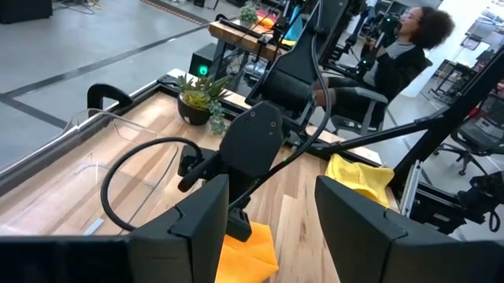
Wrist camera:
Prompt: Distance the end effector must still advance to draw level with the orange microfiber towel @ (247,262)? (in cm) Format: JSON
Response: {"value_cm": 21.7}

Prompt: State the lateral offset of the orange microfiber towel @ (247,262) with respect to the gripper tips. (in cm) Format: JSON Count right as positive.
Response: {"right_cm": -2.0}

